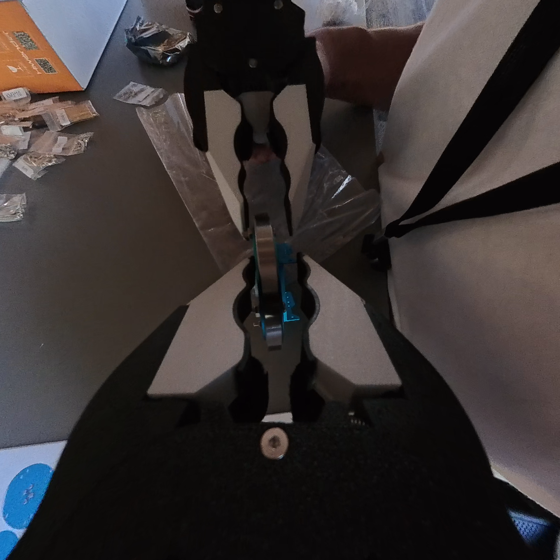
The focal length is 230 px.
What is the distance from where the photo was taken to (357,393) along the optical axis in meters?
0.06

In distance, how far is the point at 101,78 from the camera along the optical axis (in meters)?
0.34

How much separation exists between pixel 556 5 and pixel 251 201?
214mm

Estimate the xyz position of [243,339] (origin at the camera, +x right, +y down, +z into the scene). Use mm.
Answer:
(-12, 20, 79)

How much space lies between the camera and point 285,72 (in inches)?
6.40

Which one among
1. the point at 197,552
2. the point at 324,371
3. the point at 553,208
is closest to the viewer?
the point at 197,552

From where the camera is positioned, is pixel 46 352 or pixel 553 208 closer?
pixel 553 208

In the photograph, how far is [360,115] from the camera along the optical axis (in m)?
0.30

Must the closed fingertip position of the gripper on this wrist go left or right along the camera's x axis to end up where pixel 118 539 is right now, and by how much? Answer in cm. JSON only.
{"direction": "left", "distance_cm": 2.6}

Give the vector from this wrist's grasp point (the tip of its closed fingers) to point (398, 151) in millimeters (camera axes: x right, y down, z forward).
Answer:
(105, -99, 55)

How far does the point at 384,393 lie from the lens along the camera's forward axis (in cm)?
6.4

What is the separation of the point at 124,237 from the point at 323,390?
25.3cm

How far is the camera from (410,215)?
0.540 feet

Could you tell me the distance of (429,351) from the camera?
0.552ft

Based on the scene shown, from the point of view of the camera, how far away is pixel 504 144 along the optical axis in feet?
0.35

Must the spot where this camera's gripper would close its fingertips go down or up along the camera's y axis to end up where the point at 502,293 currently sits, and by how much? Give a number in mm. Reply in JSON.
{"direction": "down", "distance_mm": 21}

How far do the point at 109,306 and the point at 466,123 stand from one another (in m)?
0.29

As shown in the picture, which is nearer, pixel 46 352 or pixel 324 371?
pixel 324 371

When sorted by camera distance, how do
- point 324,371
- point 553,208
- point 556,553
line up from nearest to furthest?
point 324,371 < point 553,208 < point 556,553

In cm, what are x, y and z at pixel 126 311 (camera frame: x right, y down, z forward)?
(-13.8, 2.8, 21.2)

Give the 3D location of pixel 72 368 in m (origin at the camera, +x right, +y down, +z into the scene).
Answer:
(-0.173, 0.073, 0.195)

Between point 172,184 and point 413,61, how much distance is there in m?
0.24

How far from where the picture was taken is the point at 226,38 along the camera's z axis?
0.15m

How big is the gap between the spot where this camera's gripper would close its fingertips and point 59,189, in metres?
0.29

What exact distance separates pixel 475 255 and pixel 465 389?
7.7cm

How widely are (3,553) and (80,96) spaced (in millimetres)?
477
